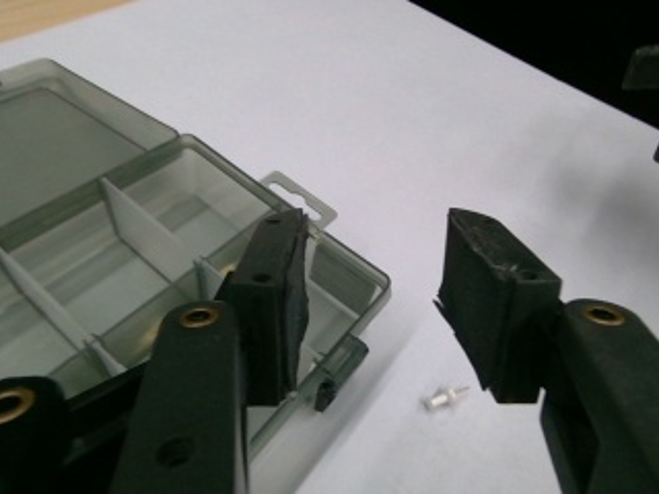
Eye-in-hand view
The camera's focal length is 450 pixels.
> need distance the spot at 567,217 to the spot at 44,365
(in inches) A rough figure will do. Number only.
12
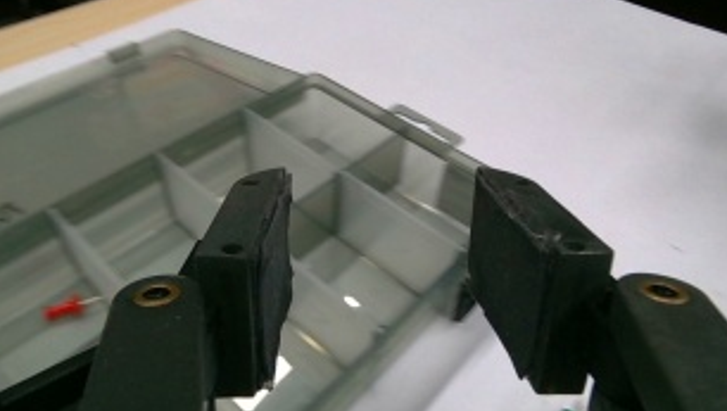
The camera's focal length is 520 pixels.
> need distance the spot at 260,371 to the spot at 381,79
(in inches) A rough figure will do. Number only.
11
